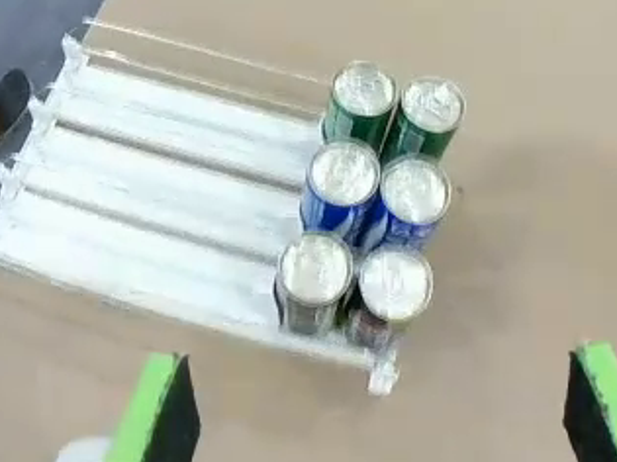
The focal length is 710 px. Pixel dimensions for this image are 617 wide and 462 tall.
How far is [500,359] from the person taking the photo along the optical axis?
60.0 cm

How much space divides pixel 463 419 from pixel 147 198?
33.5cm

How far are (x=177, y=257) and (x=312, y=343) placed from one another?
137 mm

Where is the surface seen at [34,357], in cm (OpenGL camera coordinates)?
(-23.4, -11.1, -56.7)

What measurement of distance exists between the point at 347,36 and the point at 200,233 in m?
0.268

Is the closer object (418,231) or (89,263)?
(418,231)

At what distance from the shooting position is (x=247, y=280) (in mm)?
602

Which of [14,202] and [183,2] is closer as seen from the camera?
[14,202]

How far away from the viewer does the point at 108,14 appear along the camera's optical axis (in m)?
0.704

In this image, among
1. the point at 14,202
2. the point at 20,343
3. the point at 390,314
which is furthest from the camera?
the point at 14,202

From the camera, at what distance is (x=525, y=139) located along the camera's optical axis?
2.259 feet

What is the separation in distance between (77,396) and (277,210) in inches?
9.40

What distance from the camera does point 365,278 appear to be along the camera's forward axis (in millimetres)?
484

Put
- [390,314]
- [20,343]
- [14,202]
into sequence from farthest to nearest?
[14,202]
[20,343]
[390,314]

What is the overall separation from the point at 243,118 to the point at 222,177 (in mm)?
65

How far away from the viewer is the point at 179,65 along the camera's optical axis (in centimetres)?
68.7

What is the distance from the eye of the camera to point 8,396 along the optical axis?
1.811 ft

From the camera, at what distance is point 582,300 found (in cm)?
62.6

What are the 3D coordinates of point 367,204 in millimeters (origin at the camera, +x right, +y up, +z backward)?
(42, 19, -509)

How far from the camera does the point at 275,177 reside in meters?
0.641

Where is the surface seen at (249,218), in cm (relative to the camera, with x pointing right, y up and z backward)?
(-5.2, 1.1, -62.3)

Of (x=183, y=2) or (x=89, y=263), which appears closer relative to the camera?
(x=89, y=263)

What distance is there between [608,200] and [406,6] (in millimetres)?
304
